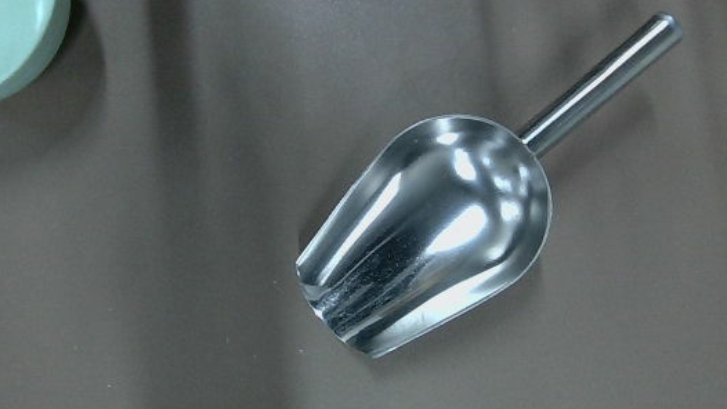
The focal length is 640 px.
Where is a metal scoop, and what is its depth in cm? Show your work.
Position in the image: (441, 225)
Edges: (464, 114), (541, 246)
Size in pixels = sqrt((541 - 464)**2 + (246 - 114)**2) = 153 px
Physical size ~ 7.8 cm
Depth = focal length * physical size / size in pixels = 640 * 7.8 / 153 = 32.6 cm
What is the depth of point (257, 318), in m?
0.371
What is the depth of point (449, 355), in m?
0.365
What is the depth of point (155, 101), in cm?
37.9
